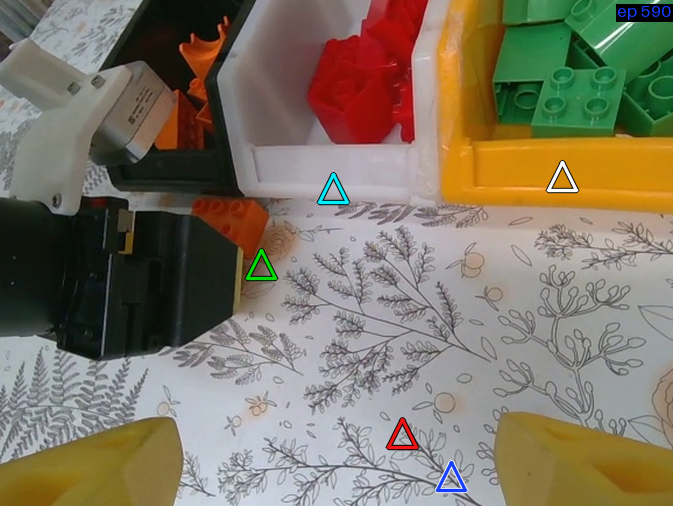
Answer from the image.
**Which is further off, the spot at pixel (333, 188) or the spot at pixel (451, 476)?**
spot at pixel (333, 188)

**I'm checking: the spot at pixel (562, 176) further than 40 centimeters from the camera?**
no

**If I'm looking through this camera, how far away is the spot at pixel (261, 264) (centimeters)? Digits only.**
27.8

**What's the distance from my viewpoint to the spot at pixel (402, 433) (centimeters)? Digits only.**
20.0

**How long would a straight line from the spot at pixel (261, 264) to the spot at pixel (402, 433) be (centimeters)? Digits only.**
13.1

